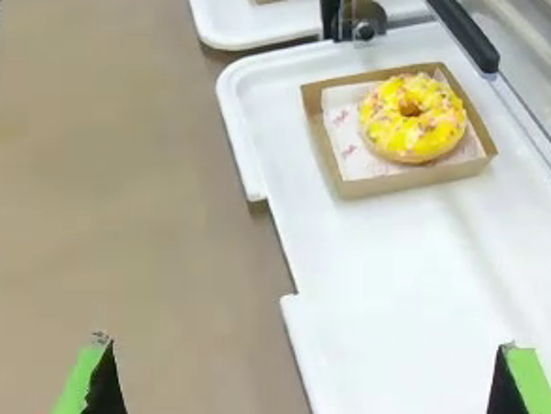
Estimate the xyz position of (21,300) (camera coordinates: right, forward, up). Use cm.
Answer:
(-20.5, 52.6, -7.7)

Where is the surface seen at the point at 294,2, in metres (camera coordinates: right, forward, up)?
(0.021, 0.747, 0.230)

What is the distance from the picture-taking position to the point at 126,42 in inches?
29.21

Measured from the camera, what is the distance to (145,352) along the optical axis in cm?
48.8

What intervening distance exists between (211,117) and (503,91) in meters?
0.340

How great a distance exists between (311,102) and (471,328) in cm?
25.8

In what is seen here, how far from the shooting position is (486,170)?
0.571m

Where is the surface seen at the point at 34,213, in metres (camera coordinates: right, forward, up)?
(-0.214, 0.584, -0.007)

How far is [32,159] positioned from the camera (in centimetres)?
63.1

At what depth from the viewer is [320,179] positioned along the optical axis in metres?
0.579

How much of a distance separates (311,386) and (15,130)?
0.412 metres

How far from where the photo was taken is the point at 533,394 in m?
0.115

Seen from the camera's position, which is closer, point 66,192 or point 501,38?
point 501,38

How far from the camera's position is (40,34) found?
773 mm

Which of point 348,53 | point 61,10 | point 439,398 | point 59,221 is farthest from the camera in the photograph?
point 61,10

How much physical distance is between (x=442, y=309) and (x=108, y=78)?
425 millimetres

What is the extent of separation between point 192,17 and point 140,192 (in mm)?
267

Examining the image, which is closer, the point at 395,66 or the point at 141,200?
the point at 141,200

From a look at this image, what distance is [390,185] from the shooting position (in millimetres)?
559

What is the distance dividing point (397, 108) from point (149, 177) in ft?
0.748

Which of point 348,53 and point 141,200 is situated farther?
point 348,53

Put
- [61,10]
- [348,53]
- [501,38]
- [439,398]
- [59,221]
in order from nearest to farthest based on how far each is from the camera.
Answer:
[501,38] → [439,398] → [59,221] → [348,53] → [61,10]

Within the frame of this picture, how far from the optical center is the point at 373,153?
591 millimetres
